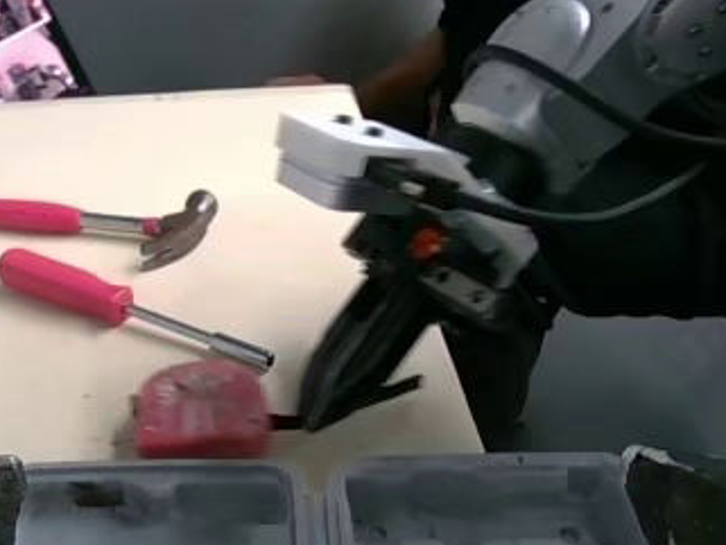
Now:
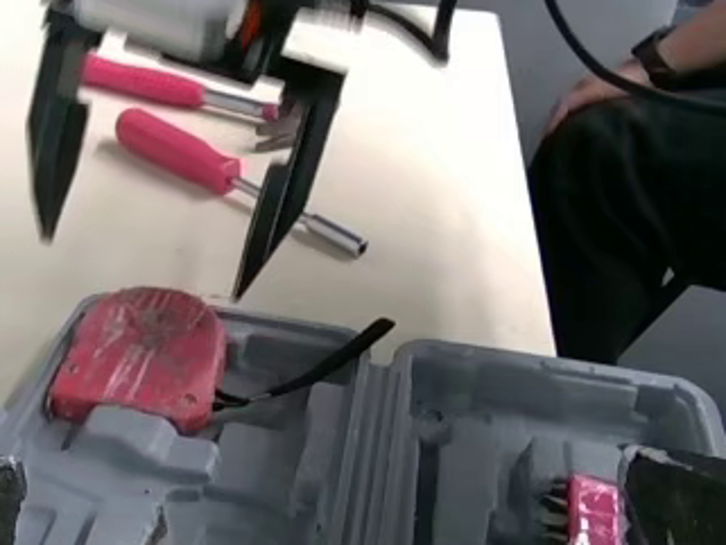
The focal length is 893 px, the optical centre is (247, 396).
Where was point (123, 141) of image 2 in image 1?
[6, 282]
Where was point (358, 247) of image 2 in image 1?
[266, 361]
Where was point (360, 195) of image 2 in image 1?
[255, 302]
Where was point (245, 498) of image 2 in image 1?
out of view
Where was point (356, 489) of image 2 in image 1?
out of view
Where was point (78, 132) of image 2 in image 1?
moved
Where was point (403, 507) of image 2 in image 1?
out of view
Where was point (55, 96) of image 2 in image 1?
moved
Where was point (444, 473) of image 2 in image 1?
out of view
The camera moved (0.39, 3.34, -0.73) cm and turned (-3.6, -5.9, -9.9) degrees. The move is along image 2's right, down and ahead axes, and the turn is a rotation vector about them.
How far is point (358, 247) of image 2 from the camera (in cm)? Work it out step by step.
Same point in image 1: (266, 361)
Lens distortion: small
Corrected for the turn = (266, 361) rotated by (3.6, 5.9, 9.9) degrees = (369, 316)
Disparity in y = 316 − 247 = 69 px
Pixels from centre = 316 − 396 = -80 px
Depth = (focal length × move down − pixels from centre × move ahead) / disparity = (893 × 3.34 − (-80) × (-0.73)) / 69 = (2982.62 − 58.4) / 69 = 2924.22 / 69 = 42.4 cm
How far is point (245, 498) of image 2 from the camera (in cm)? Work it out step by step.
Same point in image 1: out of view, so can't triangulate
Estimated depth ≈ 28.5 cm
